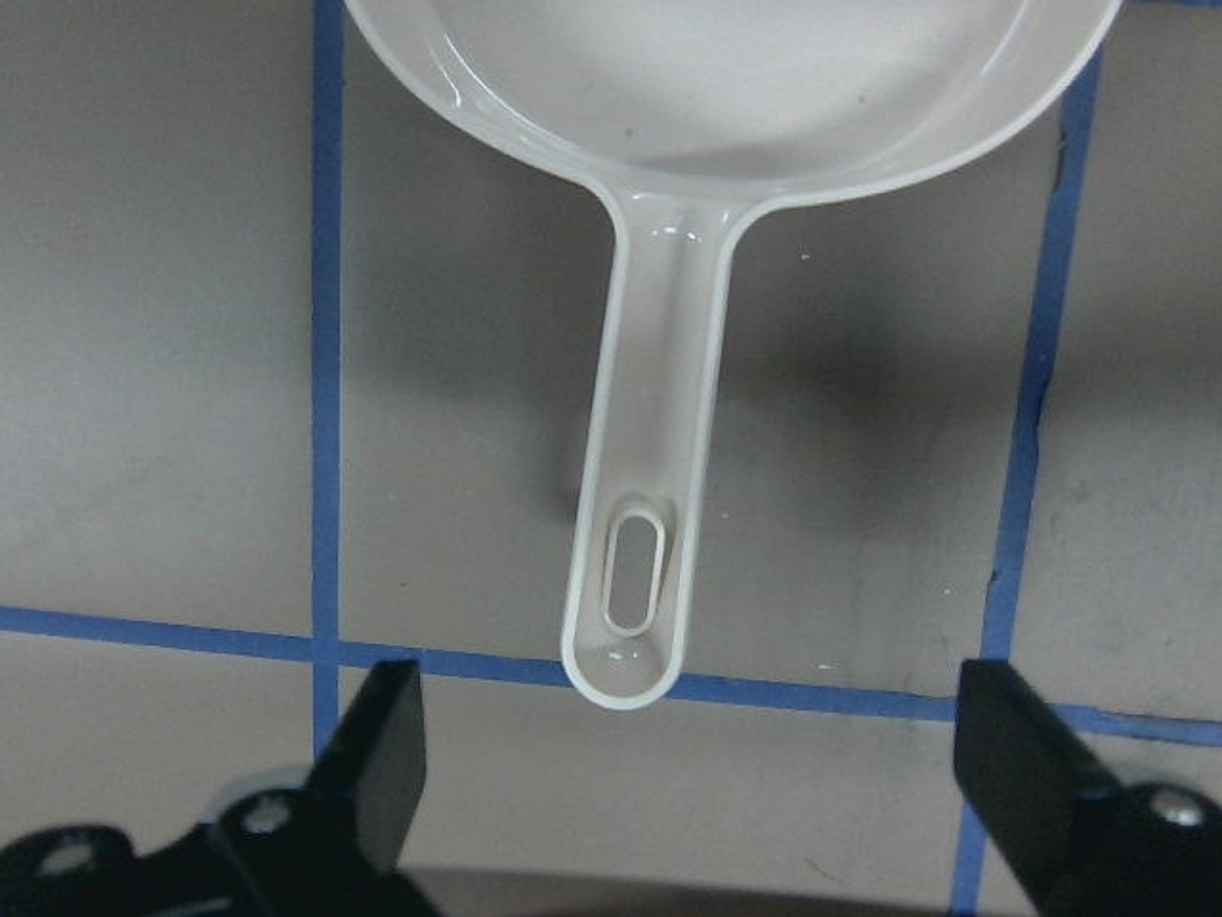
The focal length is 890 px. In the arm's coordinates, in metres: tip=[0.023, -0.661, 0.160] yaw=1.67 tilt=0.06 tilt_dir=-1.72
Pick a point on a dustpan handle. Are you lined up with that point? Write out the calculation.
Dustpan handle: pixel (642, 495)
Where the gripper would land: (693, 556)
Error right in the image ≈ -0.014 m
Error up in the image ≈ 0.012 m
Image right, in the arm's axes = (cos(yaw), sin(yaw)) = (cos(1.67), sin(1.67)) = (-0.099, 0.995)
Image up, in the arm's axes = (-sin(yaw), cos(yaw)) = (-0.995, -0.099)
Move = error right × image right + error up × image up = -0.014 × (-0.099, 0.995) + 0.012 × (-0.995, -0.099) = (-0.011, -0.015) m
Target = tip + move = (0.023, -0.661) + (-0.011, -0.015) = (0.012, -0.676) m
Length of the move = √((-0.011)² + (-0.015)²) = 0.019 m
Lined up (within 0.02 m)? 0.019 < 0.02, so yes
